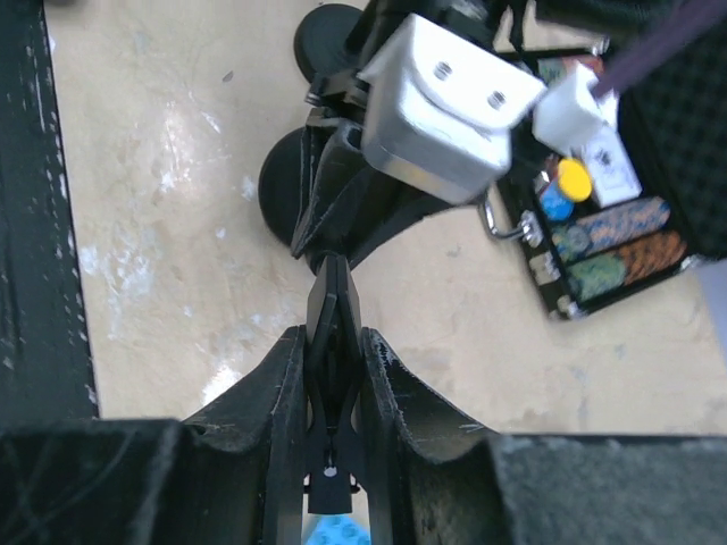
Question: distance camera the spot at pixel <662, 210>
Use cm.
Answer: 58 cm

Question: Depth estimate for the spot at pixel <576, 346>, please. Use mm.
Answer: 539 mm

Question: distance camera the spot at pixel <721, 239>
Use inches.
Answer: 23 in

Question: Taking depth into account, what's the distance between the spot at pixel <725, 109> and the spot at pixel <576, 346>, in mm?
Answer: 317 mm

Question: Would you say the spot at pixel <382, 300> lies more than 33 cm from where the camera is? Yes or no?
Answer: Yes

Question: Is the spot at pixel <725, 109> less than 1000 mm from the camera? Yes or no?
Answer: Yes

